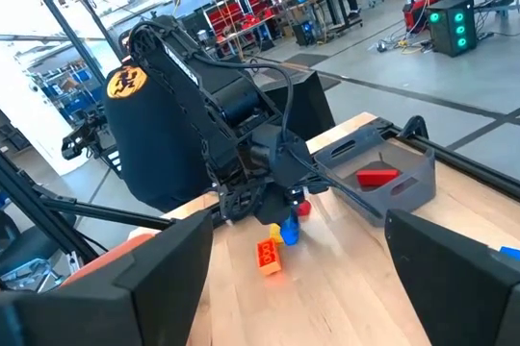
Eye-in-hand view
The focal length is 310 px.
Query: If you want to line up with the orange block at (269,259), is it a left or a right move?
Result: left
Query: Along the gripper's forward direction, how far do the fingertips have left to the orange block at (269,259)? A rough figure will do.
Result: 328 millimetres
Query: Does pointing the jaws straight at the orange block at (269,259) require an upward or a downward shift in the gripper camera image?
Result: down
